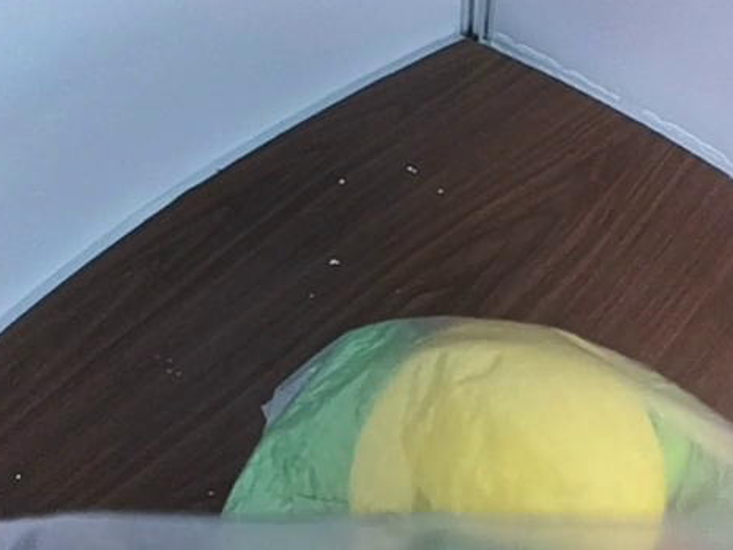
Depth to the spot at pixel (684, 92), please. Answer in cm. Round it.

45 cm.

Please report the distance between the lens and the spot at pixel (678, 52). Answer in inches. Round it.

17 in.

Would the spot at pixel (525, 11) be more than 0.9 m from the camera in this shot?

No.

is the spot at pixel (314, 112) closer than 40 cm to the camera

No.

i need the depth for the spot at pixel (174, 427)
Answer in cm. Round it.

32 cm.

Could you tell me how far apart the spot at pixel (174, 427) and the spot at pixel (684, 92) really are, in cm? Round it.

55 cm.

